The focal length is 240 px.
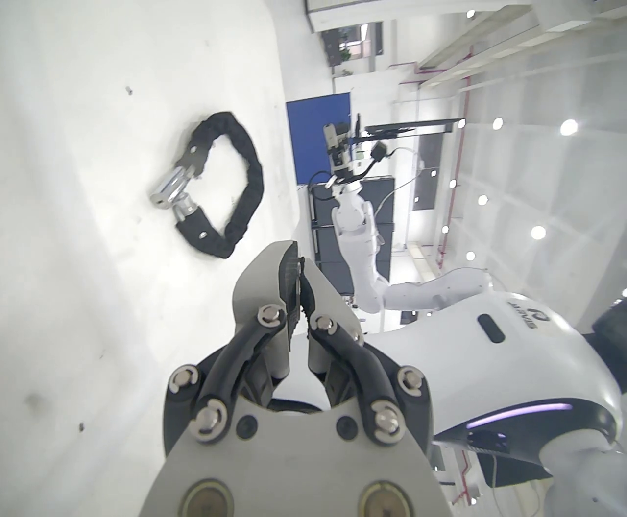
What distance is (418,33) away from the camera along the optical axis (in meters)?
5.175

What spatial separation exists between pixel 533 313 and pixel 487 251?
19.630ft

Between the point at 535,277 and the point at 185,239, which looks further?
the point at 535,277

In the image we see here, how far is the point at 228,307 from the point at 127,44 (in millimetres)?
289

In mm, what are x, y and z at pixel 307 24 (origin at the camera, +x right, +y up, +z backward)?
(154, 4574, -4220)

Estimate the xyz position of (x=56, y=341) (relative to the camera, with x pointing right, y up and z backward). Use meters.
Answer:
(-0.140, -0.046, -0.124)

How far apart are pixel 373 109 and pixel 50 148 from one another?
745.5 centimetres

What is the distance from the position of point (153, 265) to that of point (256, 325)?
0.162 meters

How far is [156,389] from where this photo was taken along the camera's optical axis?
0.196 meters

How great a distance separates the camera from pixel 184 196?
22.5 cm

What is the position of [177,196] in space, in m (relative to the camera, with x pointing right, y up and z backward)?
(-0.115, 0.062, -0.216)

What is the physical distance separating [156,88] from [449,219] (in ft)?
25.631

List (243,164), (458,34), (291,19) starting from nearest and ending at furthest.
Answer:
(243,164), (291,19), (458,34)

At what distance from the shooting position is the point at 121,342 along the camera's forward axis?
0.546 feet

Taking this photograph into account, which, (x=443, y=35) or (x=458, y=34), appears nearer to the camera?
(x=458, y=34)

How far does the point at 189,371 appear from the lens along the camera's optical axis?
7.4cm

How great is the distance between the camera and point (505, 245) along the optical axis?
14.709 ft

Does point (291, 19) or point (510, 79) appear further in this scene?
point (510, 79)

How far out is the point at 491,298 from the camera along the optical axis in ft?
1.481

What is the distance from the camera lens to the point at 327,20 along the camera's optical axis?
4236mm

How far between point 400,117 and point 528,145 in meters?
3.186

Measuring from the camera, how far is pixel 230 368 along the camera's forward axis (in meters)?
0.072

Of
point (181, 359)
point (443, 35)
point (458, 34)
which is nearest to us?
point (181, 359)
